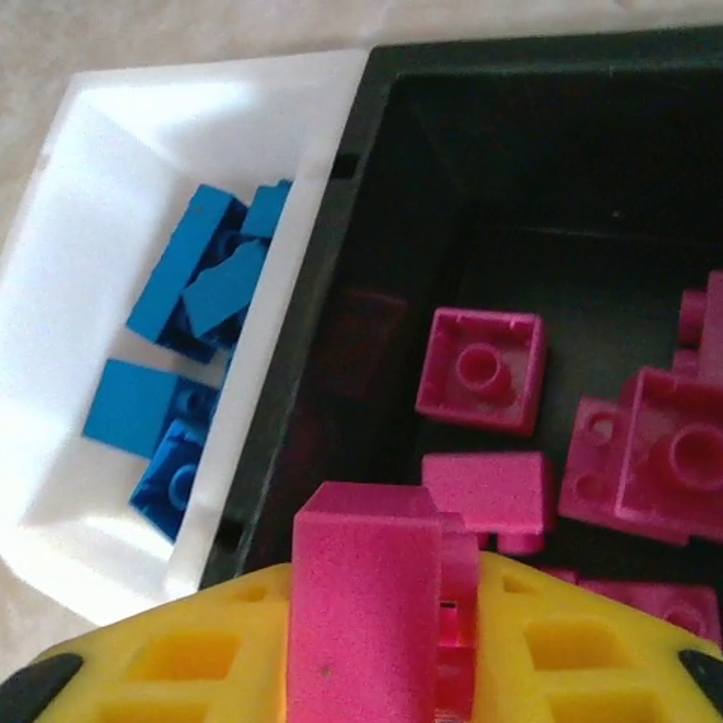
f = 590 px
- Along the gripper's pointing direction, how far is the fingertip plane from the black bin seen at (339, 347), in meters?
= 0.064
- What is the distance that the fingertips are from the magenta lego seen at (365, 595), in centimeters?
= 2.6
